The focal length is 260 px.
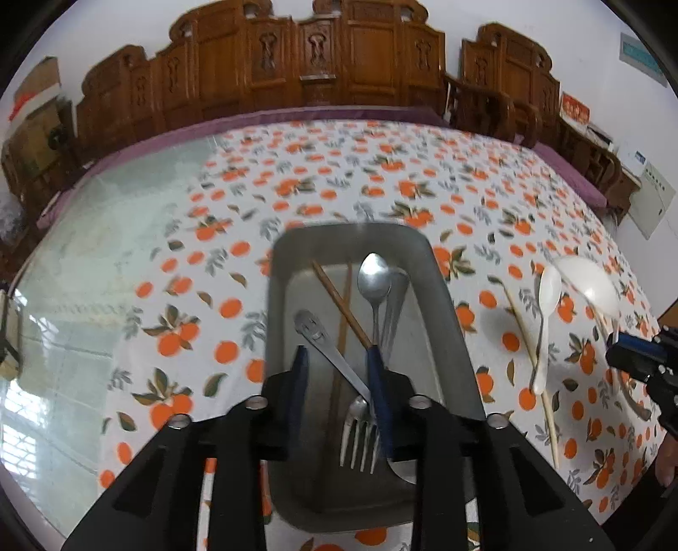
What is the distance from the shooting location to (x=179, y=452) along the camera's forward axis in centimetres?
5.1

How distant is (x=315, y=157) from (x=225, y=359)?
0.344 m

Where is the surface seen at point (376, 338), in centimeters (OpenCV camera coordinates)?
(3.1, 4.0, 20.5)

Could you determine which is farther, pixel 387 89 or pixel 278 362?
pixel 387 89

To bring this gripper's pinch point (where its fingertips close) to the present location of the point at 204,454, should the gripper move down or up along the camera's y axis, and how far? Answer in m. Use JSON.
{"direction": "down", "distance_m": 0.017}

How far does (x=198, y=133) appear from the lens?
2.719 ft

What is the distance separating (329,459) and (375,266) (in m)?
0.161

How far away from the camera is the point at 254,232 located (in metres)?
0.280

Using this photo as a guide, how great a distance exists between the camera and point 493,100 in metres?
0.575

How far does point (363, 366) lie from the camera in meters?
0.190

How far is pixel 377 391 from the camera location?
3.63 inches

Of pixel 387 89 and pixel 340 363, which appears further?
pixel 387 89

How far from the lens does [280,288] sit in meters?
0.211

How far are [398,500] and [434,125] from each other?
1.128 meters

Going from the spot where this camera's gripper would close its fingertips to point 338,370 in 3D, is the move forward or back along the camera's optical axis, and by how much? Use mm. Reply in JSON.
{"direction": "forward", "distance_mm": 57}

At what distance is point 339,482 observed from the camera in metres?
0.141

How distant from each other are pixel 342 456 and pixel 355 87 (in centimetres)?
126.8

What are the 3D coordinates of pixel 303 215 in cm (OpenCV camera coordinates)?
(-4.1, -8.5, 29.6)

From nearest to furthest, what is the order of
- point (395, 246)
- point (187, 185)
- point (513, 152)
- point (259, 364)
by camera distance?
point (259, 364) → point (395, 246) → point (187, 185) → point (513, 152)

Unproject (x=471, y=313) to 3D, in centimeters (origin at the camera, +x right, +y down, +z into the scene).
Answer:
(12.4, 2.4, 22.0)

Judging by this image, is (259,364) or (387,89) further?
(387,89)

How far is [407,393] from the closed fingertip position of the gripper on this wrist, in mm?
50

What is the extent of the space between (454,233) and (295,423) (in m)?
0.278

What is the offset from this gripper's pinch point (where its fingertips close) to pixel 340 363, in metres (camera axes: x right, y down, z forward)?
(0.002, 0.021, 0.061)

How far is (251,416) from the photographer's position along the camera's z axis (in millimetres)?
71

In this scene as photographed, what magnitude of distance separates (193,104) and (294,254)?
1.264 m

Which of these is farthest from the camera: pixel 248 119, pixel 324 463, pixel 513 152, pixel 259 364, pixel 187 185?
pixel 248 119
